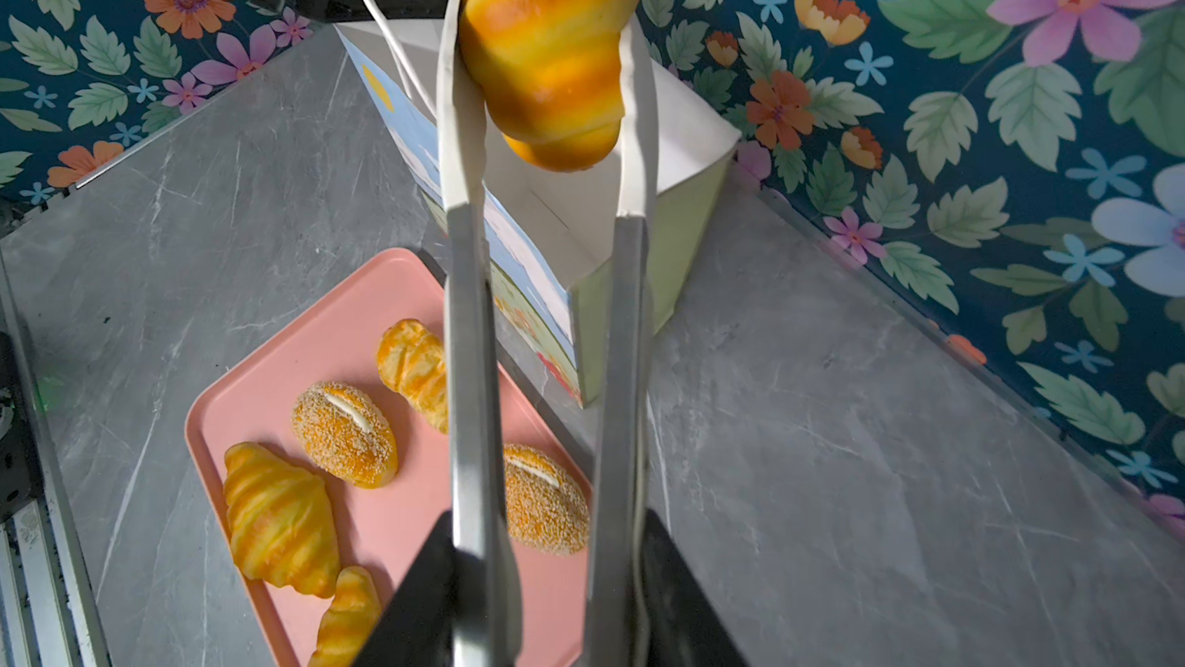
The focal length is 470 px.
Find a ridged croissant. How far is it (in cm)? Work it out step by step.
Location: (541, 17)
Edge pixels: (460, 14), (632, 14)
Apparent size = 632 - 460 = 172 px
True size: about 4.1 cm
Distance = focal length * true size / apparent size = 470 * 4.1 / 172 = 11.2 cm
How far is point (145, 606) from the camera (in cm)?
41.1
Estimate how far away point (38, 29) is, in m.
0.561
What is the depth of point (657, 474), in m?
0.410
